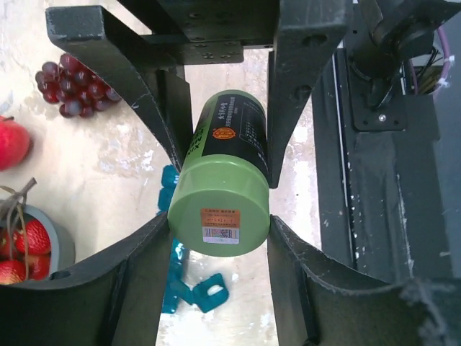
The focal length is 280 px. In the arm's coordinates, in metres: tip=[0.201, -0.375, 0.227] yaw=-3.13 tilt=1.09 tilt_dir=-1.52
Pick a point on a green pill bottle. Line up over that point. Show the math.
Green pill bottle: pixel (218, 213)
Going straight down, the gripper lands at: (219, 221)
Gap right in the picture ≈ 0.002 m
Gap up in the picture ≈ 0.002 m
Picture right, in the arm's axes = (cos(yaw), sin(yaw)) = (cos(-3.13), sin(-3.13)) = (-1.000, -0.012)
Picture up, in the arm's axes = (-sin(yaw), cos(yaw)) = (0.012, -1.000)
Move = gap right × picture right + gap up × picture up = 0.002 × (-1.000, -0.012) + 0.002 × (0.012, -1.000) = (-0.002, -0.002) m
New position = tip + move = (0.201, -0.375) + (-0.002, -0.002) = (0.199, -0.377) m
Length of the move = √((-0.002)² + (-0.002)²) = 0.003 m
Lined up already (within 0.02 m)? 0.003 < 0.02, so yes
